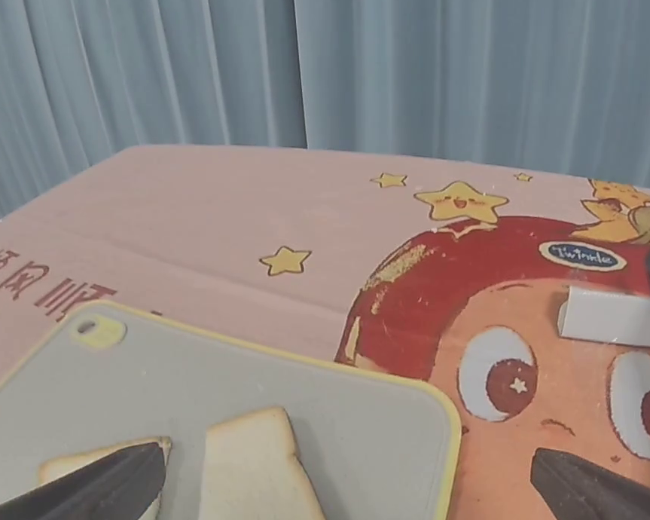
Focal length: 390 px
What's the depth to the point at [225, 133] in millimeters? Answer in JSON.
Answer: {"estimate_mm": 1112}
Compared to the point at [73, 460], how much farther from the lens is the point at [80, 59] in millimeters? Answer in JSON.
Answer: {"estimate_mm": 1055}
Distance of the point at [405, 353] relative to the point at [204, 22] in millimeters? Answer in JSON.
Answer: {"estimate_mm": 1067}
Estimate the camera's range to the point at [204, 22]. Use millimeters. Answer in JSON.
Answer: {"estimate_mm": 932}
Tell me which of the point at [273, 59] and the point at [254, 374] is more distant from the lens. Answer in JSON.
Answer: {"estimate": "point at [273, 59]"}
